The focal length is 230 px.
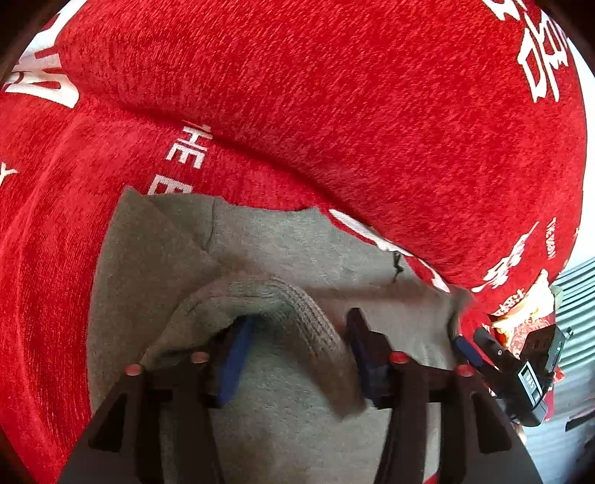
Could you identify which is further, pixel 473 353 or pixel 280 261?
pixel 473 353

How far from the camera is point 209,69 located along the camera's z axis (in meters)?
0.10

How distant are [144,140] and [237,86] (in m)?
0.10

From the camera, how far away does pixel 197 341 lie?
0.302ft

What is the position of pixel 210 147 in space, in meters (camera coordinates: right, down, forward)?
(-0.085, -0.102, 0.191)

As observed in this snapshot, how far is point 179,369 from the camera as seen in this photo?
0.223 feet

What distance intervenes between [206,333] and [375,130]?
170mm

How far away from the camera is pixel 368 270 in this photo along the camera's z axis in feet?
0.75

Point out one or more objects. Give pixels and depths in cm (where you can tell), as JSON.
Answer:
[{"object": "ribbed hem", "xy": [316, 331], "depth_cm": 9.9}, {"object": "sofa seat", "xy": [48, 231]}, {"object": "backrest cushion", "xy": [334, 111], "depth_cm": 13.5}, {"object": "folded grey sweater", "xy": [260, 253], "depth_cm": 15.5}]

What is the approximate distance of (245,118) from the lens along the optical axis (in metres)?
0.14

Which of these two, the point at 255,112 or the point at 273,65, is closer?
the point at 273,65

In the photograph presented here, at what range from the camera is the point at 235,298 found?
99 millimetres

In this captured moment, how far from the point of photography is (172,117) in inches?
5.85

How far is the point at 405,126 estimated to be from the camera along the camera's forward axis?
0.469 ft

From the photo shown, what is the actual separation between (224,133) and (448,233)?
0.27m

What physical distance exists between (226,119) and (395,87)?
0.12m

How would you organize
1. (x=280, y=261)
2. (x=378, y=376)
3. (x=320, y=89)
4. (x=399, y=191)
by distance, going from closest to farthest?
(x=378, y=376)
(x=320, y=89)
(x=280, y=261)
(x=399, y=191)

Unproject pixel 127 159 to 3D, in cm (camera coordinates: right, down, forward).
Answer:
(-13.7, -7.5, 13.4)
